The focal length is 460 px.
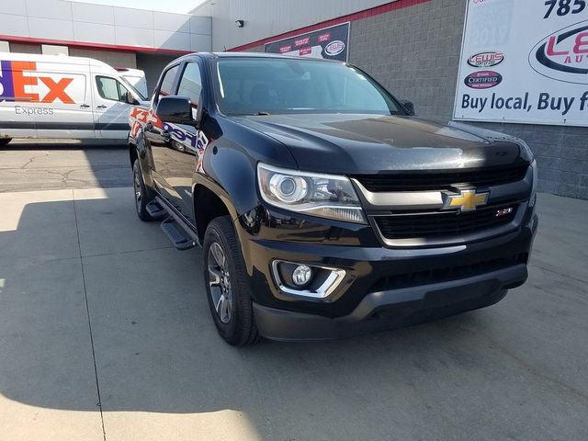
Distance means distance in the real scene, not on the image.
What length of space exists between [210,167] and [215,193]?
0.20 m

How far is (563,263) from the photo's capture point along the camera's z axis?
453 cm

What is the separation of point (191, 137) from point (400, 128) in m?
1.54

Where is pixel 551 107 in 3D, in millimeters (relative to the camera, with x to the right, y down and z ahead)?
(4247, -1855, 7520)

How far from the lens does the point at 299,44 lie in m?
15.2

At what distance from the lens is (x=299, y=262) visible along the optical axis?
221cm

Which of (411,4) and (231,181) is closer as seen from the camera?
(231,181)

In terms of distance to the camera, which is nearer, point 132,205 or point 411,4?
point 132,205

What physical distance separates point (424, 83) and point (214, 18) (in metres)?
17.2

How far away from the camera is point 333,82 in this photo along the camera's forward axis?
12.7ft

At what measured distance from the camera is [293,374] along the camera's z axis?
2.67m

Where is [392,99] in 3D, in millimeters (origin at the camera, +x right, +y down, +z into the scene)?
(879, -1076, 4062)

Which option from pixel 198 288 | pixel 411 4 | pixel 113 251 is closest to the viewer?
pixel 198 288

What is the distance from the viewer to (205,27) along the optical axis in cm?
2452

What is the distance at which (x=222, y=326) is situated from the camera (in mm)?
2924

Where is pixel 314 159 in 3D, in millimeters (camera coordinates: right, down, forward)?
(101, -297, 2221)

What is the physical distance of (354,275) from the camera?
2189 millimetres

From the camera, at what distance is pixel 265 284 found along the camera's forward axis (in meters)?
2.30

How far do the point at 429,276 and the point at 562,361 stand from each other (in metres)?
1.20

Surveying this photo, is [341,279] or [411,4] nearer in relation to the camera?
[341,279]

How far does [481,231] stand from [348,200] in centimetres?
86

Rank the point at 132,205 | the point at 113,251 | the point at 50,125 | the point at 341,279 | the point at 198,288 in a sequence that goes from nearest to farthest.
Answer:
the point at 341,279 → the point at 198,288 → the point at 113,251 → the point at 132,205 → the point at 50,125

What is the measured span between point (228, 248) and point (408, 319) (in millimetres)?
1062
